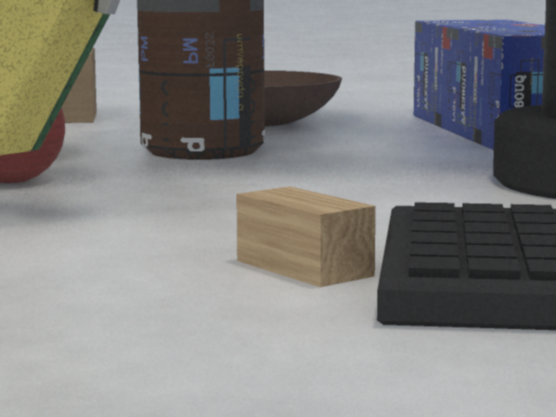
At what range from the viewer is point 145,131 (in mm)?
741

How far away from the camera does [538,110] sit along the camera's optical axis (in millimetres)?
665

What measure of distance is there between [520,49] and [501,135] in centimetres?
12.5

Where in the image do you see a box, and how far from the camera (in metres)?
[475, 73], 0.788 metres

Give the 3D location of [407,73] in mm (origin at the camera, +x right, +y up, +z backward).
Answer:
(126, 132, -1257)

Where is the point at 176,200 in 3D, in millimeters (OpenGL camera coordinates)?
(-48, 4, -612)

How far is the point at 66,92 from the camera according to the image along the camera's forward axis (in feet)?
1.873

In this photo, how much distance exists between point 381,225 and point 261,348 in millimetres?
183

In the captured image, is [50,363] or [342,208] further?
[342,208]

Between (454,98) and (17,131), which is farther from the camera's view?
(454,98)

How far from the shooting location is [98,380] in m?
0.353

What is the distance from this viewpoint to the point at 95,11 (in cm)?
53.9

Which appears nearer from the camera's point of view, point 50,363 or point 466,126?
point 50,363

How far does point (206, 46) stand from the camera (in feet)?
2.342

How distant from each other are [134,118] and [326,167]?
0.824ft

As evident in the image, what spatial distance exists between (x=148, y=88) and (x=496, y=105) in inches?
7.99

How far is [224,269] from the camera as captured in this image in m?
0.477

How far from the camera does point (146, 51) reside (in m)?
0.729
